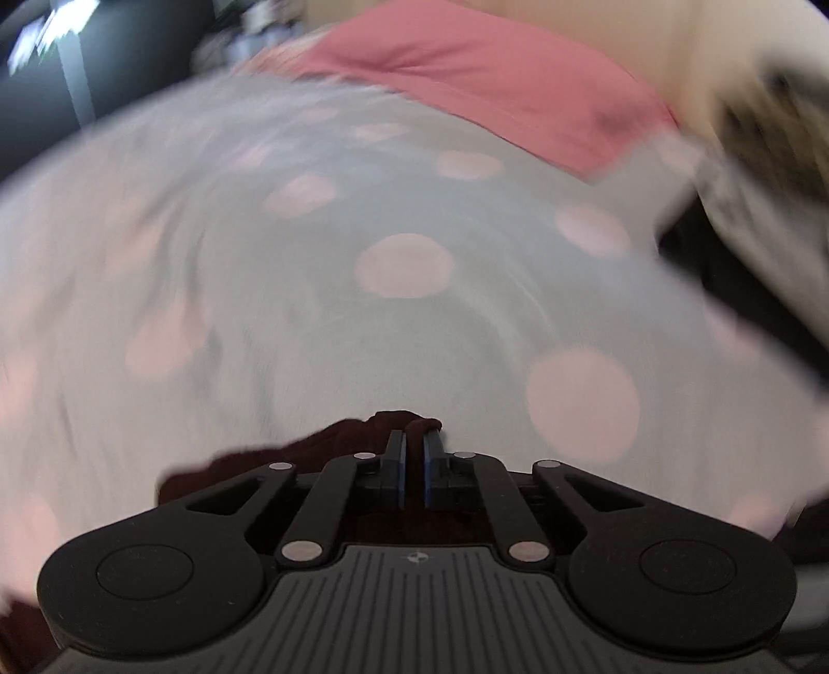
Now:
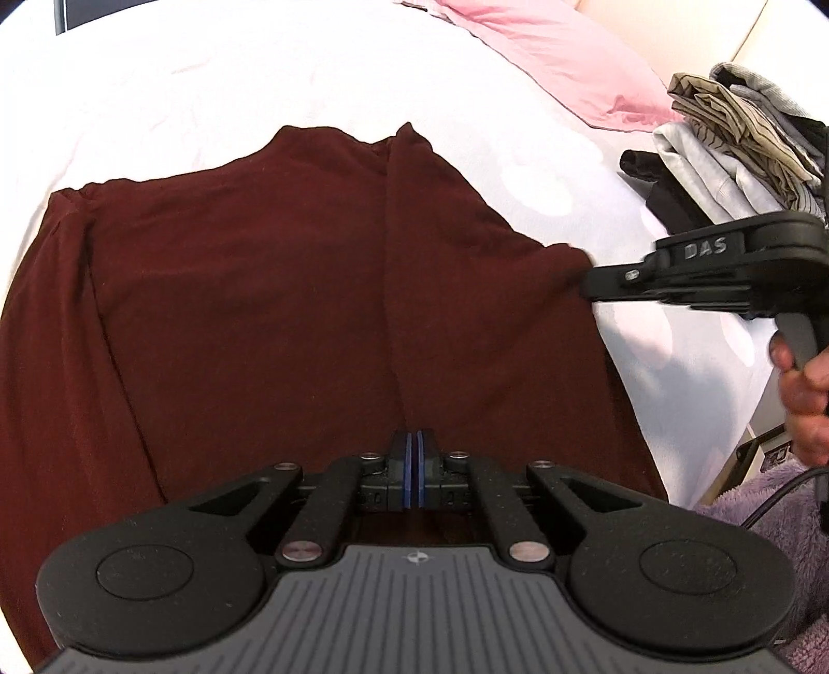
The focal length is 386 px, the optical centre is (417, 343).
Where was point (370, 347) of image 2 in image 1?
out of view
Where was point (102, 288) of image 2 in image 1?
out of view
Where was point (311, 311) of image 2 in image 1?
out of view
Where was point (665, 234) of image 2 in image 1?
[733, 334]
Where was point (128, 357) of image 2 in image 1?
out of view
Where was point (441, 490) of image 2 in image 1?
on the gripper
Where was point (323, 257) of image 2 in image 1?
out of view
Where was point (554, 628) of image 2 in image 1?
on the gripper
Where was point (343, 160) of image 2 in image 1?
hidden
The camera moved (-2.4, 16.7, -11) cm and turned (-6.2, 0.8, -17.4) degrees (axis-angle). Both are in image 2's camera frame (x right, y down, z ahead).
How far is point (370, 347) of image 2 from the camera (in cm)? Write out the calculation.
Match in image 1: out of view, so can't triangulate
Depth: about 18.9 cm
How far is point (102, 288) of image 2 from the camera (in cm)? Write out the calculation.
Match in image 1: out of view, so can't triangulate
Depth: about 15.6 cm
